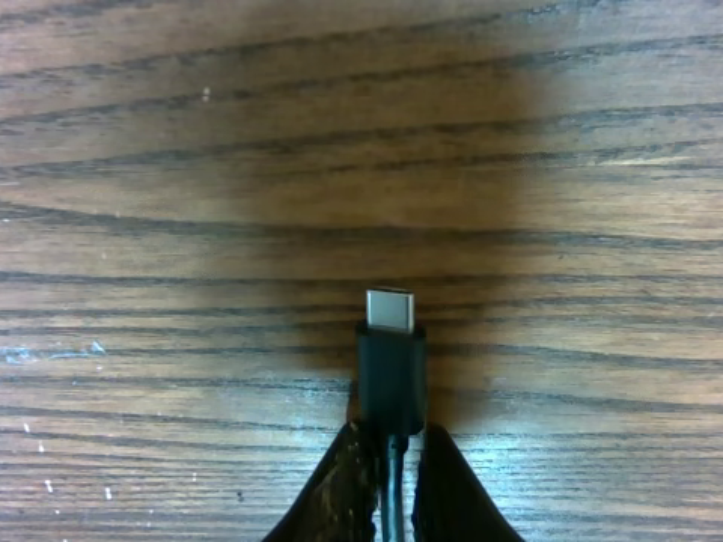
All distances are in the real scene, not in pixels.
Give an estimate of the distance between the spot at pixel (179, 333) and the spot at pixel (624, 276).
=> 80 millimeters
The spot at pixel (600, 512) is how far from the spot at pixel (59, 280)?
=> 116 millimeters
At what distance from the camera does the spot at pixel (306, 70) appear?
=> 74 millimeters
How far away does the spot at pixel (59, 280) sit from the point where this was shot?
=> 92 millimeters
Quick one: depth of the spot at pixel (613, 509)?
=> 98 millimeters
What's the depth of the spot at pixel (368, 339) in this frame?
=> 86 millimeters
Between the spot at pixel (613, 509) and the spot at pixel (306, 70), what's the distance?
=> 104 millimeters
